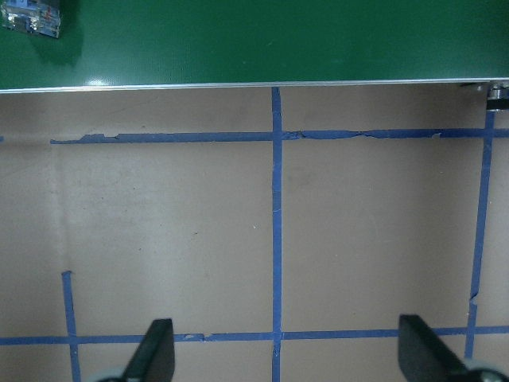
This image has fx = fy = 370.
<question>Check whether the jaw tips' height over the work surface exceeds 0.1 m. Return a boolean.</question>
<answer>true</answer>
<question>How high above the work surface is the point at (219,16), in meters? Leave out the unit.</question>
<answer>0.070</answer>
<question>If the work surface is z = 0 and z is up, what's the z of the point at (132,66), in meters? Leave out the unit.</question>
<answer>0.072</answer>
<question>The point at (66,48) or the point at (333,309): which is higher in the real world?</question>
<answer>point at (66,48)</answer>
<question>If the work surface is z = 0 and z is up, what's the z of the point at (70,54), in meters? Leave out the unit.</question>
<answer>0.070</answer>
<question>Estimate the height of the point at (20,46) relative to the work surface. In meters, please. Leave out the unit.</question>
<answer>0.070</answer>
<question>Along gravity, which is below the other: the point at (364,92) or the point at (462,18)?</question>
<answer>point at (364,92)</answer>
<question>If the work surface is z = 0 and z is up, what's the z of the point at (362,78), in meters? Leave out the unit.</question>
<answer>0.074</answer>
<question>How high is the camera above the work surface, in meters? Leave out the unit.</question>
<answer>0.416</answer>
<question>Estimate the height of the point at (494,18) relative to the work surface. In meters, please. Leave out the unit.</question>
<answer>0.071</answer>
